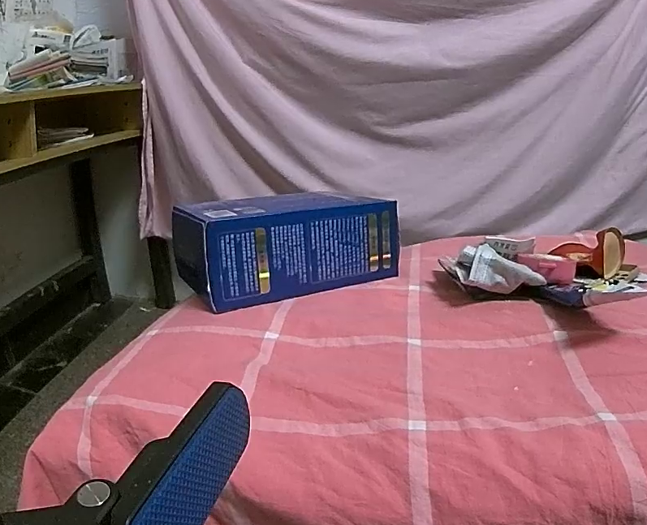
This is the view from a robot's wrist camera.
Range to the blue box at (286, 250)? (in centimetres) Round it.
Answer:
41
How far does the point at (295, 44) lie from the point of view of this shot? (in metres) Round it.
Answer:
1.19
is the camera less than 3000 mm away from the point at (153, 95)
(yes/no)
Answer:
Yes.
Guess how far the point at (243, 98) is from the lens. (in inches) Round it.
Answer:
50
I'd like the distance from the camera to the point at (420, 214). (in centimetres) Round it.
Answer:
129
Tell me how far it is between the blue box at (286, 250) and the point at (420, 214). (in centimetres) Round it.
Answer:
93
